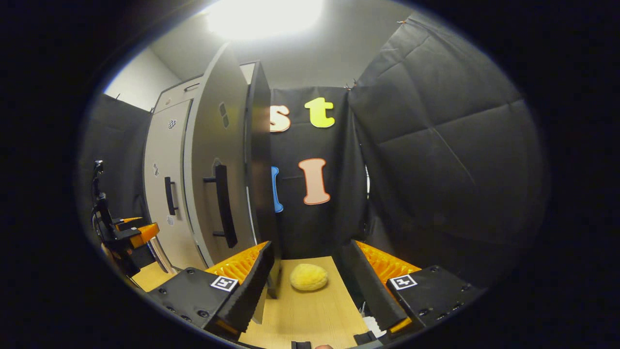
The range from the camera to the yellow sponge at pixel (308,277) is 51.2 cm.
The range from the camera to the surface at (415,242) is 48.2 cm.
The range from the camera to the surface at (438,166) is 37.5 cm.
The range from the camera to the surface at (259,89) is 46.2 cm.
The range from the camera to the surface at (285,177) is 89.9 cm.
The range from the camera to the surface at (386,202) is 72.3 cm.
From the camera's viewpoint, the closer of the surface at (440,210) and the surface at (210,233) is the surface at (210,233).
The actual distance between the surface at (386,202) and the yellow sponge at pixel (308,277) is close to 55.0 cm.
